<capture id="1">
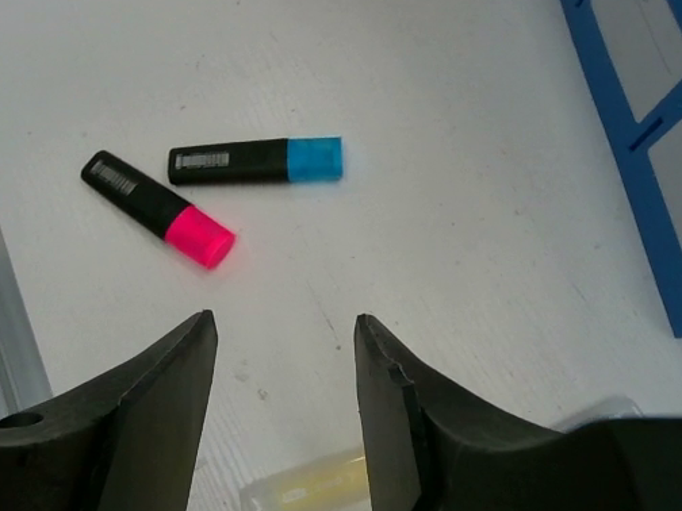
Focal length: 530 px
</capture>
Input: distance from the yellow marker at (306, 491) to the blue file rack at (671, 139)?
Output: 0.254 metres
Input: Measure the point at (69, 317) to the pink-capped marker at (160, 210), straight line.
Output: 0.081 metres
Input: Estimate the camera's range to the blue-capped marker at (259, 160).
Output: 0.311 metres
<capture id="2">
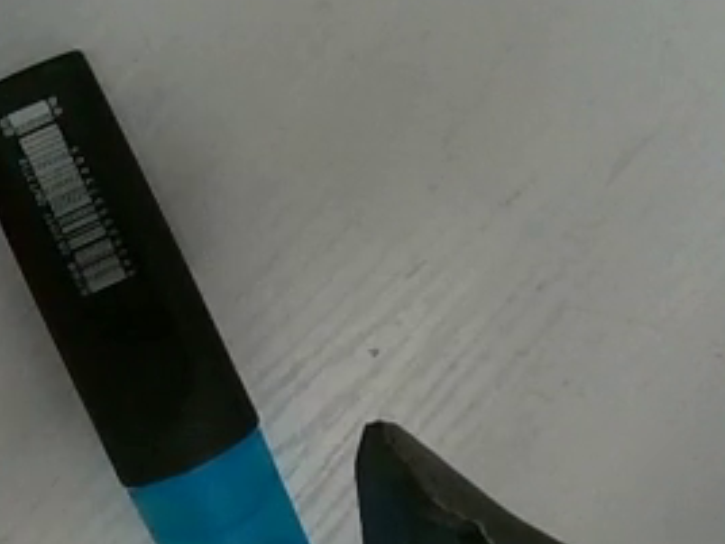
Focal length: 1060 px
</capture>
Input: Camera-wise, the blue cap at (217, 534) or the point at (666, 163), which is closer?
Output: The blue cap at (217, 534)
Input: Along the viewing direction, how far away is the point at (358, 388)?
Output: 0.207 metres
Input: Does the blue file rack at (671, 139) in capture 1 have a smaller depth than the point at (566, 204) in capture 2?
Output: No
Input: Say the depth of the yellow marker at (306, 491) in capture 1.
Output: 0.259 metres
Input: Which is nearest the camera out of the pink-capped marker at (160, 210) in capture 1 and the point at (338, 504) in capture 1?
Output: The point at (338, 504) in capture 1
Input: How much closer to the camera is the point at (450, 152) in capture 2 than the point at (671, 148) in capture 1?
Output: 0.075 metres
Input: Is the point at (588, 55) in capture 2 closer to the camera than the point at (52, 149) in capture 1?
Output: Yes
